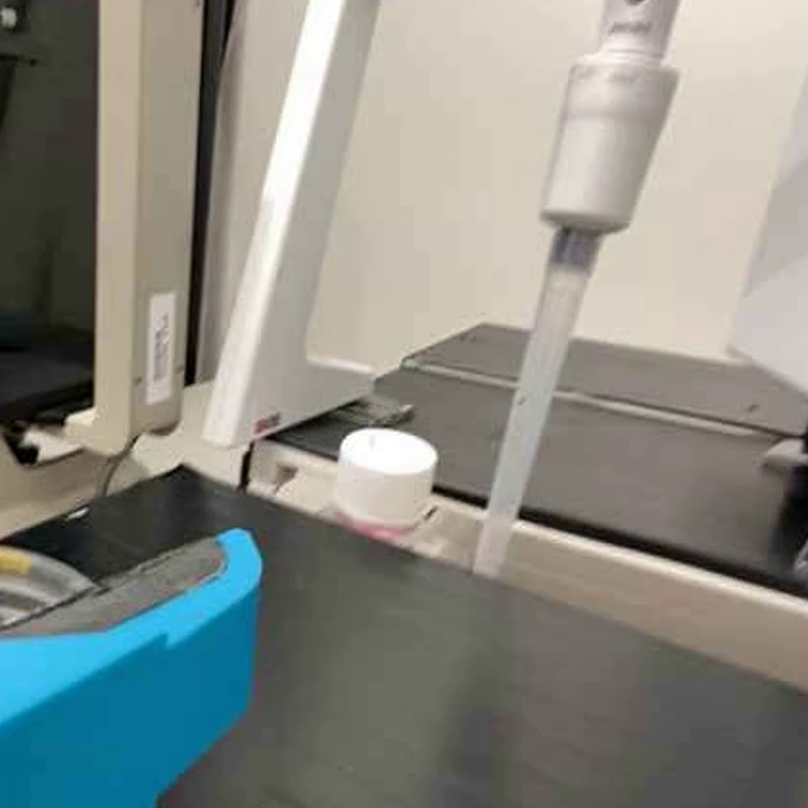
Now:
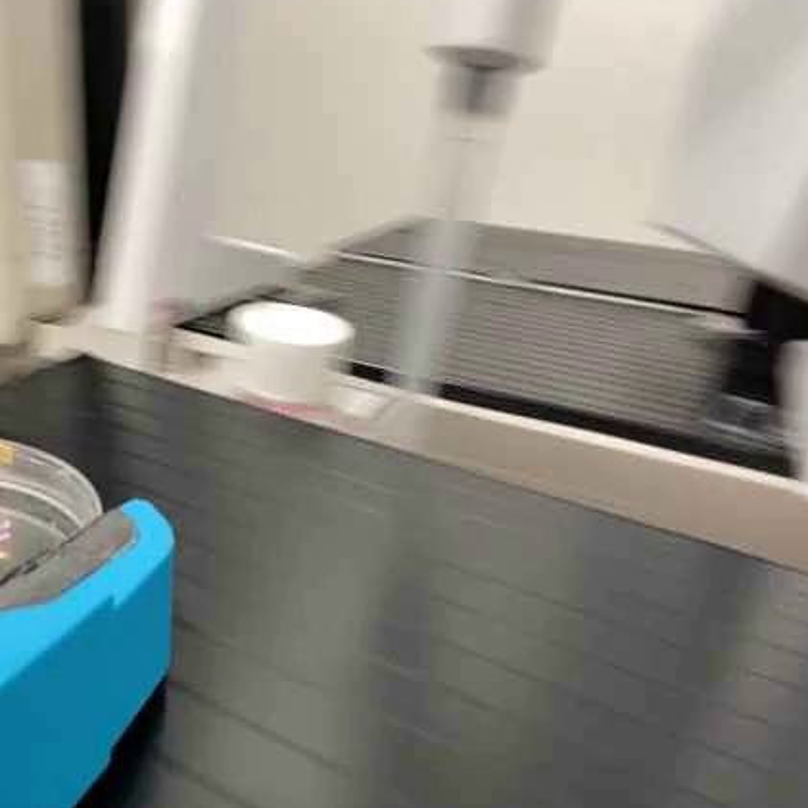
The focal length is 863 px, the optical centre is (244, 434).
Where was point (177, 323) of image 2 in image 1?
[267, 434]
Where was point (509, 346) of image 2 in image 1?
[582, 468]
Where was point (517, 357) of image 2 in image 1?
[590, 480]
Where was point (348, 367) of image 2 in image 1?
[431, 487]
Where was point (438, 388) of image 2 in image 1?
[515, 510]
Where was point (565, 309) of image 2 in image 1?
[635, 430]
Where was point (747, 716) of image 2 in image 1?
out of view
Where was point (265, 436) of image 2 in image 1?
[355, 555]
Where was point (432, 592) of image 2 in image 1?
[522, 722]
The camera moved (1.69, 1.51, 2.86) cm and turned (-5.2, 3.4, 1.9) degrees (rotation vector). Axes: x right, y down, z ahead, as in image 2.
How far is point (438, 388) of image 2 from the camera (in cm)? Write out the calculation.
Same point in image 1: (515, 510)
Lens distortion: small
Without the rotation = (515, 510) rotated by (5.2, -3.4, -1.9) degrees = (460, 423)
Parallax in y = 423 - 388 = 35 px
Pixels from centre = 423 - 434 = -11 px
Depth = (focal length · move down - pixels from centre · move ahead) / parallax = (863 · 1.51 - (-11) · 2.86) / 35 = (1303.13 - (-31.46)) / 35 = 1334.59 / 35 = 38.1 cm
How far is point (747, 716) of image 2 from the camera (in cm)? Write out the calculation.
Same point in image 1: out of view, so can't triangulate
Depth by eye ≈ 19.7 cm
